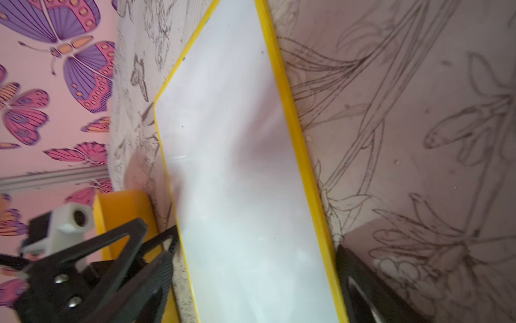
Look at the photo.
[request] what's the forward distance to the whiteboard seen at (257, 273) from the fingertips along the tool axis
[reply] 2.6 cm.
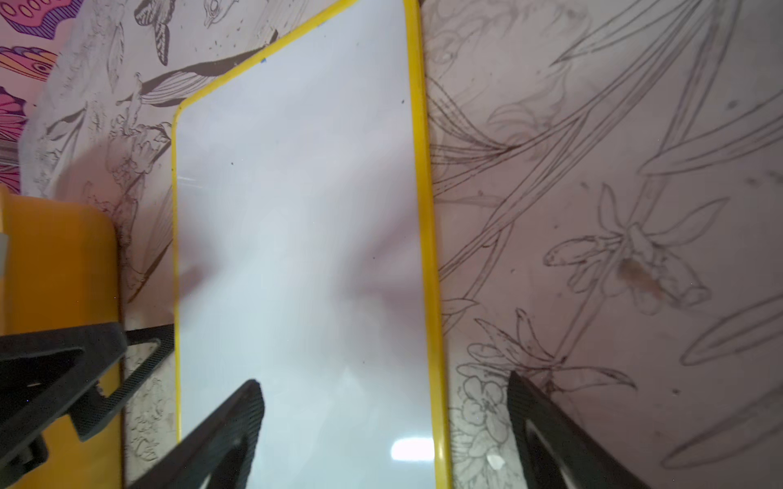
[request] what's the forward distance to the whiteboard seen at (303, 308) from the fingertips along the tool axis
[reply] 5.8 cm.
